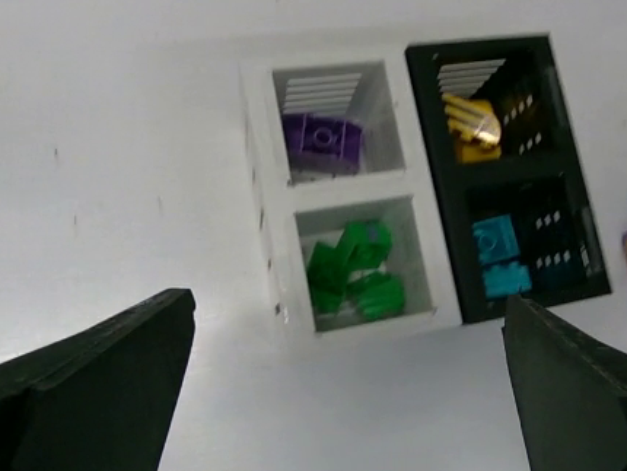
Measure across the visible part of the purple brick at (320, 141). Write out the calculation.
Real span ≈ 4.2 cm
Edges: (318, 171), (323, 118)
Span in pixels = √((323 − 318)² + (171 − 118)²) = 53 px
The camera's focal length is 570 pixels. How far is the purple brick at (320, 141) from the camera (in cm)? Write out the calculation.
Depth = focal length × real span ÷ span in pixels = 570 × 4.2 ÷ 53 = 45.2 cm
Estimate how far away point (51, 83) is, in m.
0.451
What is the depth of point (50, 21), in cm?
45.9
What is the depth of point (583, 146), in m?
0.545
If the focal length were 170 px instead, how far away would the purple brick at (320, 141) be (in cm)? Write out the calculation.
Depth = focal length × real span ÷ span in pixels = 170 × 4.2 ÷ 53 = 13.5 cm
